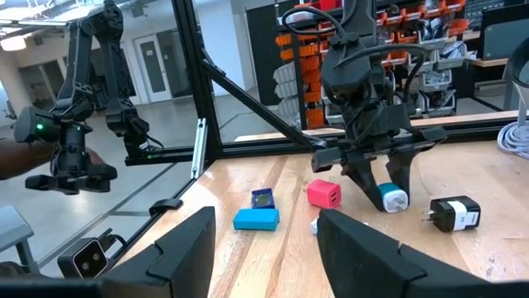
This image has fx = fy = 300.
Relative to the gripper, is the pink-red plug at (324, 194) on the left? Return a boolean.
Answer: False
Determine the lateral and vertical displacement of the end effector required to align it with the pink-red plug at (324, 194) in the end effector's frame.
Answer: 11.7 centimetres to the right, then 13.3 centimetres down
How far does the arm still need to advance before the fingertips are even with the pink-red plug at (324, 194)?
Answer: 29.3 centimetres
